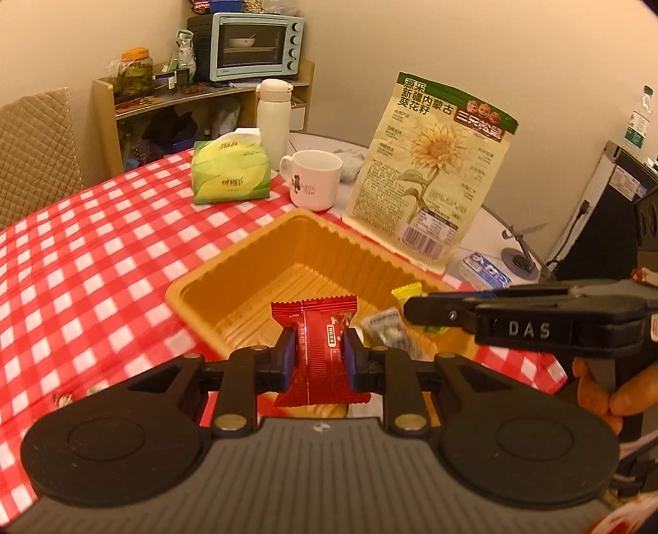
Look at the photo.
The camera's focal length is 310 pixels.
Camera distance of the silver packet near (389, 329)?
Answer: 32.8 centimeters
Has the orange tray near (230, 269) got more than 21 centimeters of space between it and the camera?
Answer: yes
Is the worktop near (82, 255) in excess of 22 centimeters from the lens?
Answer: yes
What's the range from the camera to the green tissue pack near (230, 173)?
Answer: 47.1 centimeters
What's the front-to-back distance from the red candy near (319, 349) to the white mug near (315, 179), relative to the camera?
Answer: 32.4 centimeters
What's the z-distance of the spot at pixel (233, 47) from the camera?
Answer: 99.4 centimeters
How far into the scene is the big sunflower seed bag near (436, 164), counting from the camera?
Answer: 40.4 centimeters
Estimate depth: the spot at pixel (246, 80).
Answer: 111.4 centimeters
